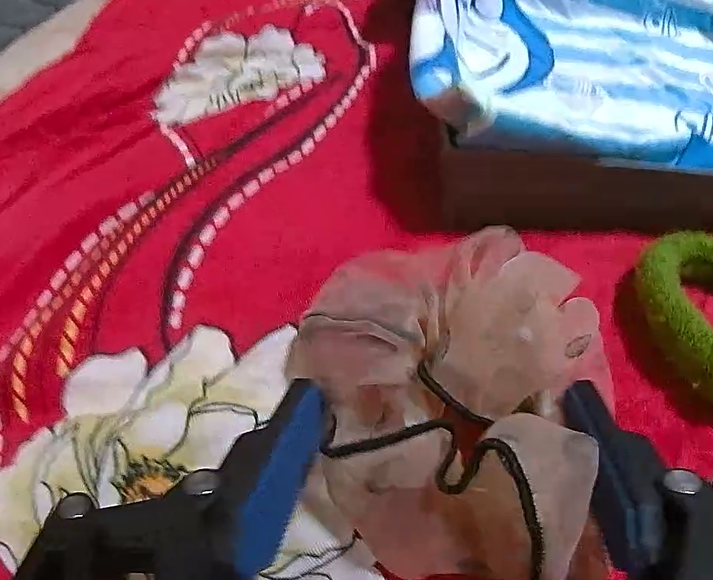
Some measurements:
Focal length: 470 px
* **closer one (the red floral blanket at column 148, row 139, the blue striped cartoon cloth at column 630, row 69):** The red floral blanket.
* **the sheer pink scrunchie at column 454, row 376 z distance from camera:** 96 mm.
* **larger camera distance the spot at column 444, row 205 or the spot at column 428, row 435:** The spot at column 444, row 205.
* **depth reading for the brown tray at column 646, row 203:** 159 mm.
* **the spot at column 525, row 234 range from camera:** 170 mm.
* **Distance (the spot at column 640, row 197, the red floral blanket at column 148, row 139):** 213 mm.
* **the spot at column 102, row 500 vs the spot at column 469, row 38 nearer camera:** The spot at column 102, row 500.
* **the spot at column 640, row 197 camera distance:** 156 mm.
